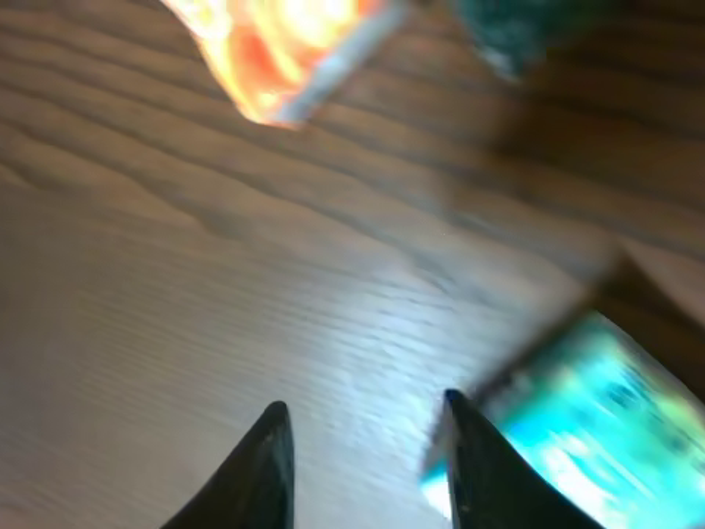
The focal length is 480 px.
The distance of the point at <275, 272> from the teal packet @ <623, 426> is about 116 millimeters.
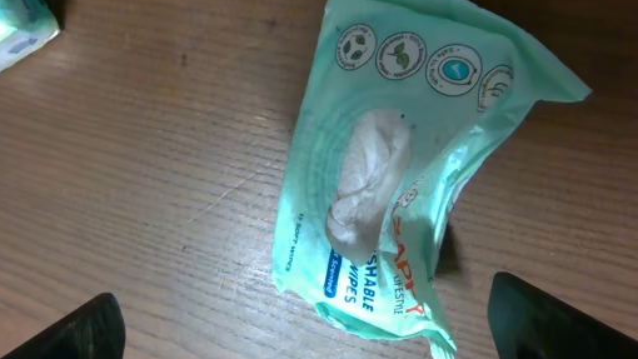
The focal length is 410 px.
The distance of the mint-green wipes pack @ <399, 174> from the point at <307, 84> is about 54 millimeters.
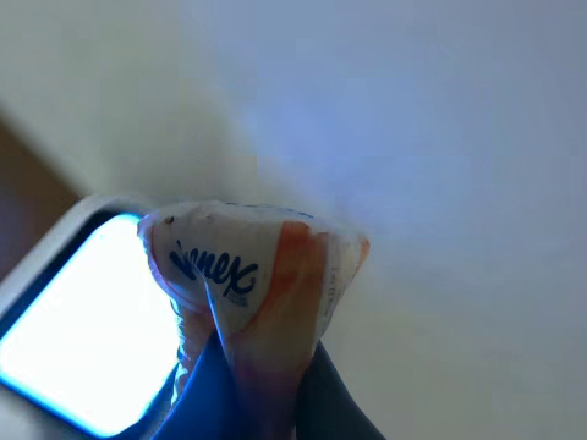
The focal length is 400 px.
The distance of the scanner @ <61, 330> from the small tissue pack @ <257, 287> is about 109 millimeters.
